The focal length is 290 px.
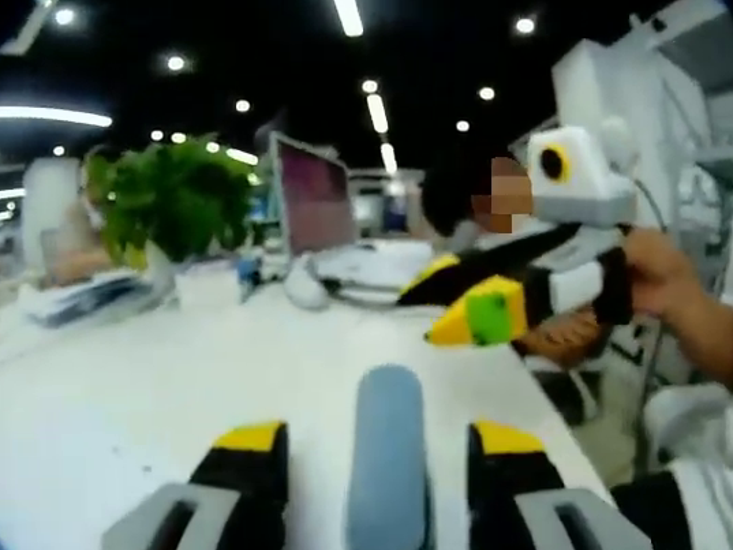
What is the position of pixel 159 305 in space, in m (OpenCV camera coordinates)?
(-0.321, 0.040, 0.364)

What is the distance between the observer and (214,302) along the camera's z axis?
13.99 inches

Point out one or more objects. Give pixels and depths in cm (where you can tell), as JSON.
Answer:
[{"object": "grey-blue hole punch", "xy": [389, 461]}, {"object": "table", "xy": [89, 391]}, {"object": "monitor", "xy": [314, 201], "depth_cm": 56.8}, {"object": "green plant", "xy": [172, 202], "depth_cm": 31.8}]

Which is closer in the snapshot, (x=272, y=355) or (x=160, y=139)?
(x=272, y=355)

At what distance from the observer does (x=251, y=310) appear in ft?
1.135

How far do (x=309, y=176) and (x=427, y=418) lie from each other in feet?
1.682

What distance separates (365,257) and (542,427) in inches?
23.13

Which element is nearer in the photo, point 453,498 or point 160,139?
point 453,498

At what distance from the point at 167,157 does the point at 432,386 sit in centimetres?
46.6

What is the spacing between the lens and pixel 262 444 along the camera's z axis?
0.277 ft

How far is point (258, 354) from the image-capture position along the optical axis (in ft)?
0.740

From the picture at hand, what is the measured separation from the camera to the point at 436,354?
224mm

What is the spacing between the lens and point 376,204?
18.182 ft

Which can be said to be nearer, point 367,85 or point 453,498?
point 453,498

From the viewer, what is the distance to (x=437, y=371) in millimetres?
196

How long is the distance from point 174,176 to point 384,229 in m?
5.369

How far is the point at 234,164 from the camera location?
1.326ft

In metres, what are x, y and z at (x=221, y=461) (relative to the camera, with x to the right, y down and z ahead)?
(-0.048, 0.058, 0.071)
